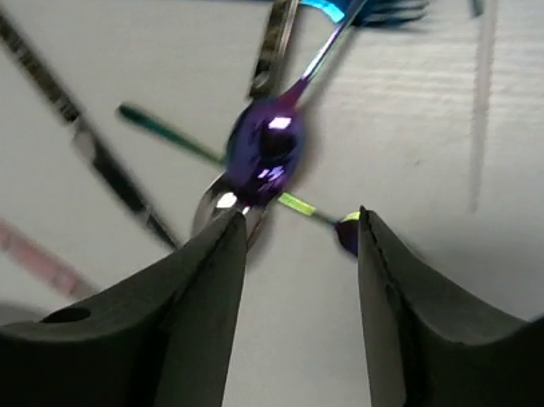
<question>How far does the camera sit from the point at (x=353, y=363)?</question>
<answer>11.4 in</answer>
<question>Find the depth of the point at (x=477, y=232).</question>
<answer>10.1 in</answer>
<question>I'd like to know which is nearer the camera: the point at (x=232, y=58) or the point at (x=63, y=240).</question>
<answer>the point at (x=232, y=58)</answer>
